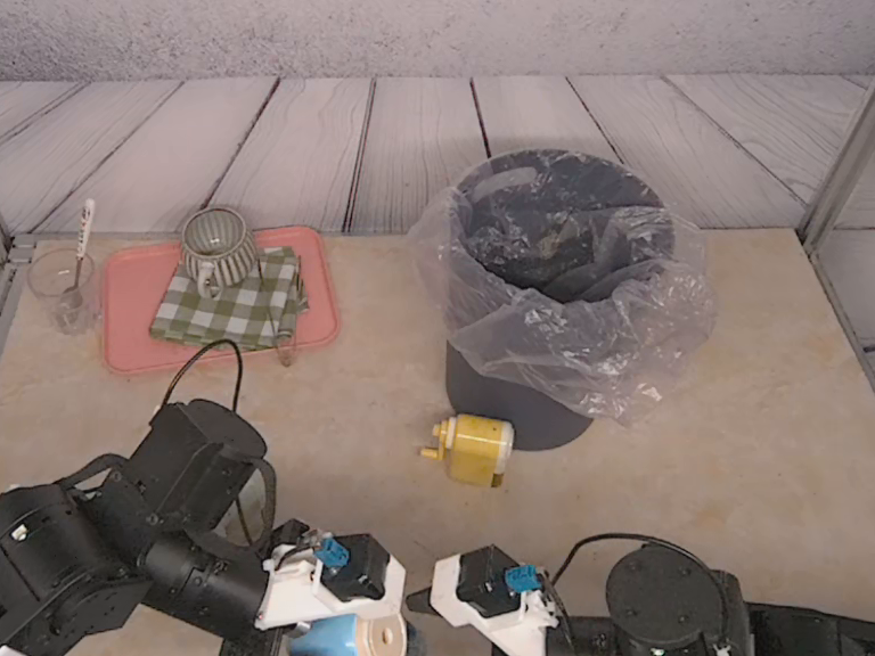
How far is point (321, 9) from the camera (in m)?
1.012
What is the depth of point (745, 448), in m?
1.011
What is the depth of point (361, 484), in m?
0.989
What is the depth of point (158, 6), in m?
1.008
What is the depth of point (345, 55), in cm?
106.1
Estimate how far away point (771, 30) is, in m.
1.026
